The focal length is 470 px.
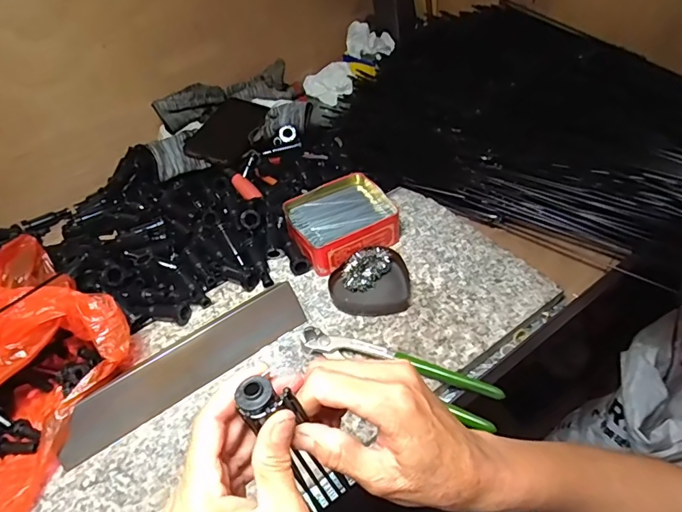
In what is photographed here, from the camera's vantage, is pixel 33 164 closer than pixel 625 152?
No

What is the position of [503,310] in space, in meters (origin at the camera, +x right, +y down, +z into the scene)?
(0.176, 0.059, 0.515)

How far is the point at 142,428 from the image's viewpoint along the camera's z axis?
453 millimetres

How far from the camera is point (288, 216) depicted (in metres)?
0.59

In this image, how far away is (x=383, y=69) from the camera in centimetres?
78.5

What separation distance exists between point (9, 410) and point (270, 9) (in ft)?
2.20

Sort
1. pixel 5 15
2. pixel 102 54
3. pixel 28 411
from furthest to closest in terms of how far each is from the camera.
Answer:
1. pixel 102 54
2. pixel 5 15
3. pixel 28 411

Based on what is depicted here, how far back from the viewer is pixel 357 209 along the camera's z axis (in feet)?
2.00

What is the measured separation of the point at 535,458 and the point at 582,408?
90.6 cm

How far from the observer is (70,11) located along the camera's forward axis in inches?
23.42

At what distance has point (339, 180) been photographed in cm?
61.4

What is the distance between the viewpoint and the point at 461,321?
50.9 centimetres

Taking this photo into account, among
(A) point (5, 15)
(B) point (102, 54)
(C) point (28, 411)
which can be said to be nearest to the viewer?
(C) point (28, 411)

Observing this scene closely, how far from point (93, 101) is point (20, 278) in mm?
298

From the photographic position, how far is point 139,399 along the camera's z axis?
1.484 ft

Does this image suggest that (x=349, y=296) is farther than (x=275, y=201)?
No

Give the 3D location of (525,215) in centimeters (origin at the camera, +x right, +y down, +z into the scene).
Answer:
(23.7, -5.2, 61.4)

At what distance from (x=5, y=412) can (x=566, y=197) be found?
2.196 feet

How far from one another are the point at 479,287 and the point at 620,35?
0.41 meters

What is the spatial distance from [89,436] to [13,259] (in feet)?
0.70

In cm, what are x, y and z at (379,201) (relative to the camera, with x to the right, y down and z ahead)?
(5.0, -7.1, 62.2)

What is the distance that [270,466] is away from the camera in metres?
0.23
